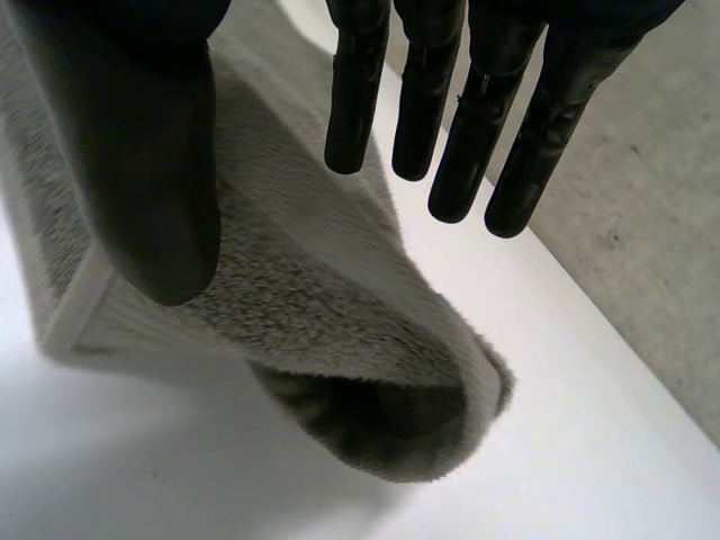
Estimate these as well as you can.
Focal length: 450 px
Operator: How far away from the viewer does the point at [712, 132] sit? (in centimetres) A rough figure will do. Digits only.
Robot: 52
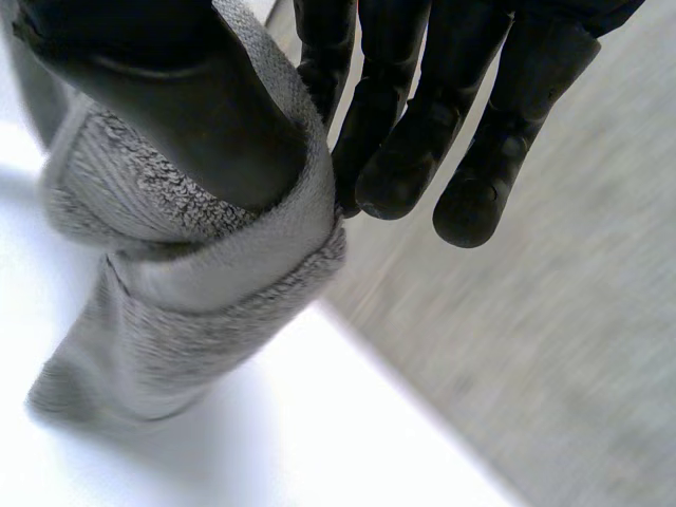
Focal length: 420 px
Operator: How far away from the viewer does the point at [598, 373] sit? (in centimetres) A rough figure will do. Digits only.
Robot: 51
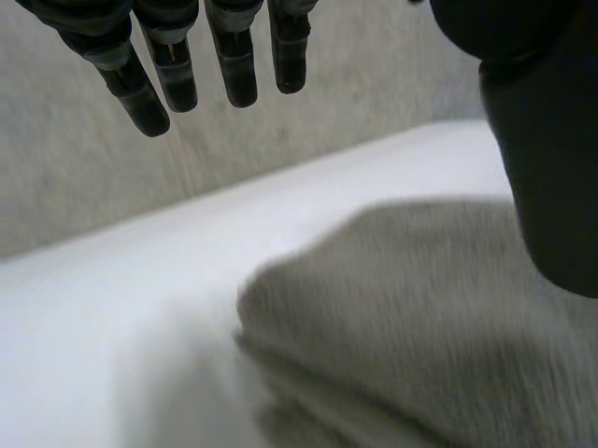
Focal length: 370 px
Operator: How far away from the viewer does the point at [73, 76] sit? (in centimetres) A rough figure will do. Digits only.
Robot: 55
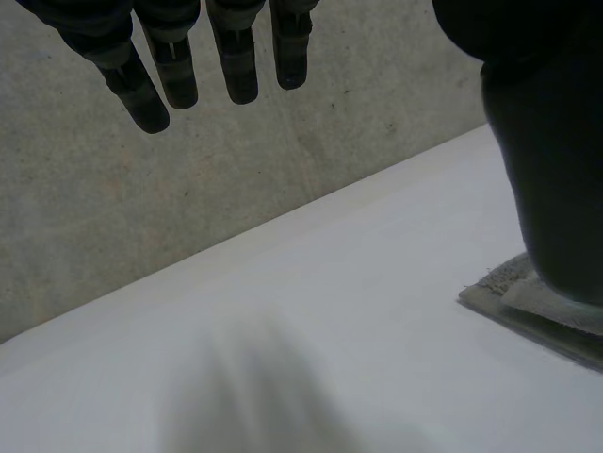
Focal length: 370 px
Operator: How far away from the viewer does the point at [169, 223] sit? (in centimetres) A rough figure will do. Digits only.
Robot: 61
